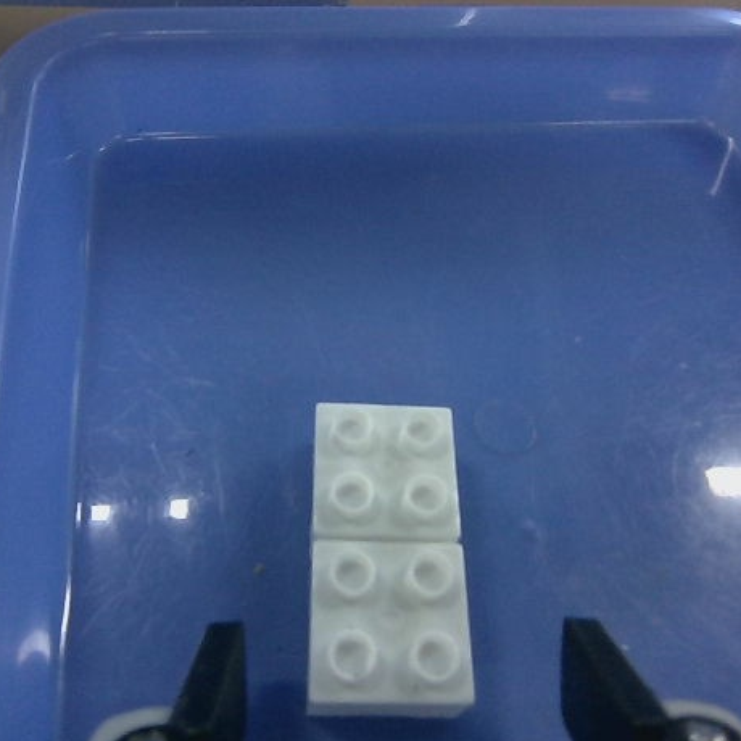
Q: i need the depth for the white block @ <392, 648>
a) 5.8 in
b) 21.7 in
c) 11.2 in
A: a)
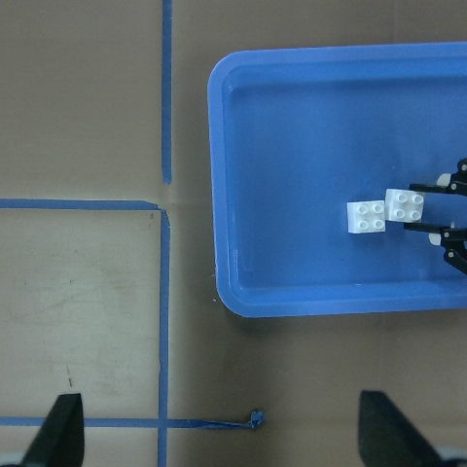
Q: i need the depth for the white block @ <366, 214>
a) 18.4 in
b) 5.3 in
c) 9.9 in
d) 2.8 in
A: a)
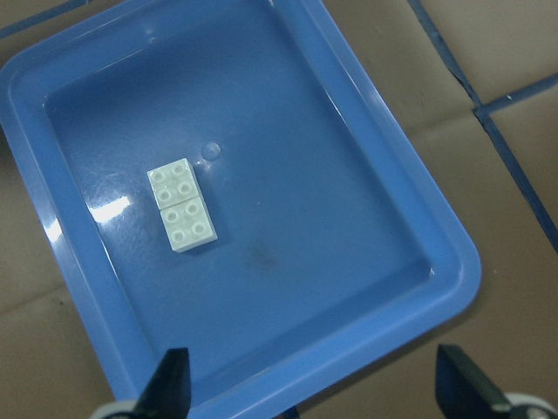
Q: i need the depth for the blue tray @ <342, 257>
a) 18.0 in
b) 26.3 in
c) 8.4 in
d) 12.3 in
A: d)
